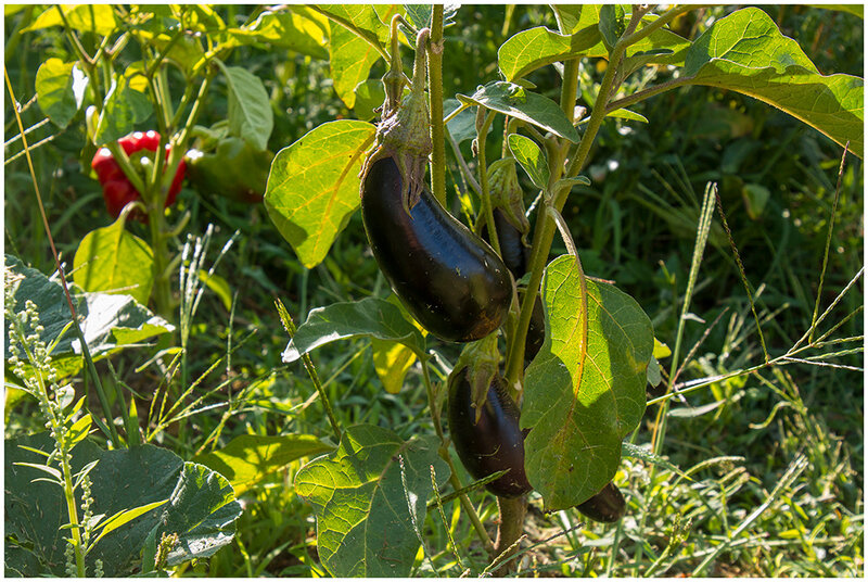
Quick one: depth of the small immature eggplant seen at (433, 261)?
A) 31.1 inches B) 51.3 inches
A
How far away does the red bell pepper sit from the point where this was shot?
A) 32.8 inches B) 12.3 inches C) 20.1 inches D) 53.6 inches
D
Find the distance between the green leaf seen at (582, 388) and the camera.
A) 10.2 inches B) 18.1 inches C) 5.8 inches D) 32.1 inches
D
Depth-wise, how much farther is the surface at (688, 493) than the surface at (623, 401)?
A) 15.3 inches B) 8.1 inches
A
